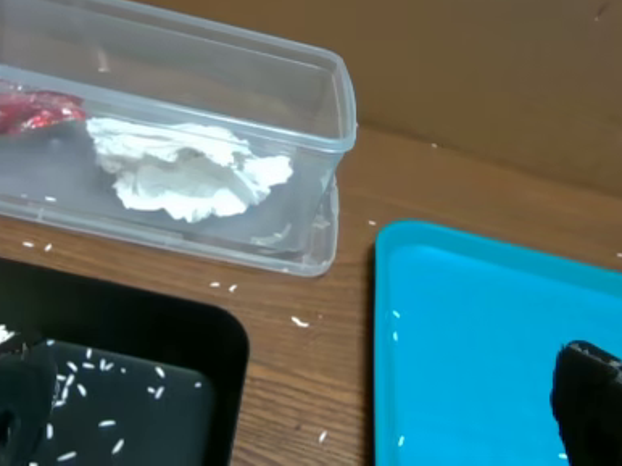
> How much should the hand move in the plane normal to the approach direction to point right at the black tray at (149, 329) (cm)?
Left 8.0 cm, down 11.5 cm.
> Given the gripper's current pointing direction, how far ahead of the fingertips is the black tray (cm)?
Roughly 13.5 cm.
